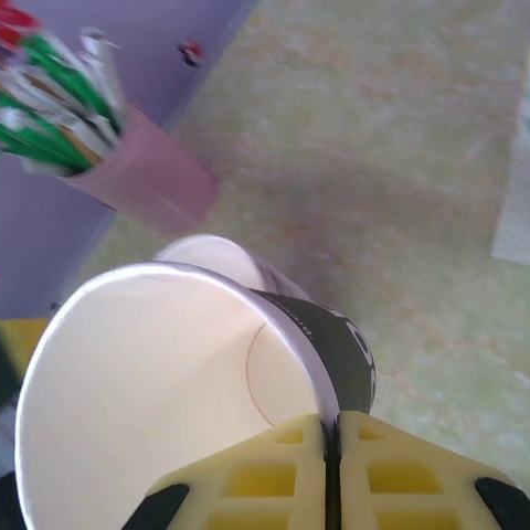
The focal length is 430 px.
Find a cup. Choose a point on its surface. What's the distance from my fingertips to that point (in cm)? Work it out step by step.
Where the fingertips would meet: at (331, 434), depth ~ 9.3 cm
Cup: at (149, 179), depth ~ 44.9 cm
Forward = object depth - fingertip depth = 44.9 - 9.3 = 35.6 cm
Right of the fingertips ~ -18.4 cm
Down from the fingertips ~ -12.7 cm
Straight-line distance = sqrt(forward**2 + right**2 + down**2) = sqrt(35.6**2 + (-18.4)**2 + (-12.7)**2) = 42.0 cm
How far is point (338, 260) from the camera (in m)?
0.47
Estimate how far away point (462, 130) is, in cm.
46.9
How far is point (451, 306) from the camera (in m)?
0.42
